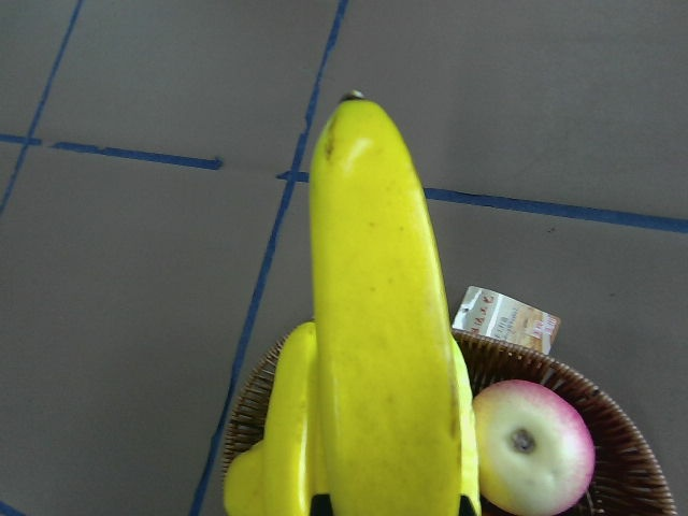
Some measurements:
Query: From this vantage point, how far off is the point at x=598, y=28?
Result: approximately 42.6 cm
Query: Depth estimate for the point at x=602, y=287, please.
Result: approximately 37.5 cm
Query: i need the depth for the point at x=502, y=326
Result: approximately 38.2 cm
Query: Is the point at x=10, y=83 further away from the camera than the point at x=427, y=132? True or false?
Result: true
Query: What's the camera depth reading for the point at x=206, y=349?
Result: approximately 47.8 cm
